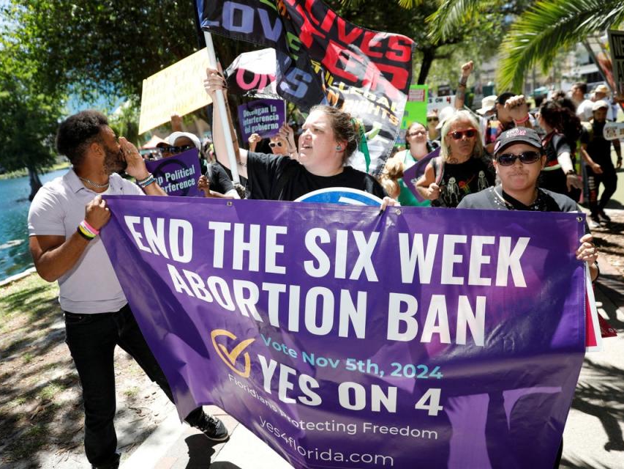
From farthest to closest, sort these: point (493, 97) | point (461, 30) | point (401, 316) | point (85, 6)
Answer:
point (461, 30), point (85, 6), point (493, 97), point (401, 316)

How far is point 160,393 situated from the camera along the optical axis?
386cm

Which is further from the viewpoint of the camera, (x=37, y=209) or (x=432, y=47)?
(x=432, y=47)

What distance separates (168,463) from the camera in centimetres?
294

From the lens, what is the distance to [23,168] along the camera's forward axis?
36.2 m

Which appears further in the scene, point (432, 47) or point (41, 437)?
point (432, 47)

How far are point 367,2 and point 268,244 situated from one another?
48.4ft

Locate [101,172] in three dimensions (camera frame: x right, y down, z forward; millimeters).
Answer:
(-1134, -332, 2575)

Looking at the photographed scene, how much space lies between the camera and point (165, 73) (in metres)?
4.45

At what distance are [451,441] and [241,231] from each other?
1262mm

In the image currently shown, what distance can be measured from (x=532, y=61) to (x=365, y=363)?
634 cm

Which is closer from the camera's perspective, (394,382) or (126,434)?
(394,382)

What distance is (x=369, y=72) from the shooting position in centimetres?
341

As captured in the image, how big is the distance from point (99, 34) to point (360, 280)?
46.4 ft

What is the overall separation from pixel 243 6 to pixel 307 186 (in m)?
1.25

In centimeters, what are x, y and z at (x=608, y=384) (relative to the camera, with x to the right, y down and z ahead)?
(210, 106, 343)

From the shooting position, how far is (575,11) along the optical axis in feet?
20.5

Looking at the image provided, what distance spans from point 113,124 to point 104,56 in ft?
106

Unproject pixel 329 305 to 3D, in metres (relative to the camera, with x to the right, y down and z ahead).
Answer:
(0.07, 0.30, 2.03)

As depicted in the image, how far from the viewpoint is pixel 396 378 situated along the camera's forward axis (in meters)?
2.00

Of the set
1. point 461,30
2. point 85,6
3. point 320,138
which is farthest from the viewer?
point 461,30

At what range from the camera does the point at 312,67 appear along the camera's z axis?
3338 millimetres

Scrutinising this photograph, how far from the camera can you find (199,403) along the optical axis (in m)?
2.49
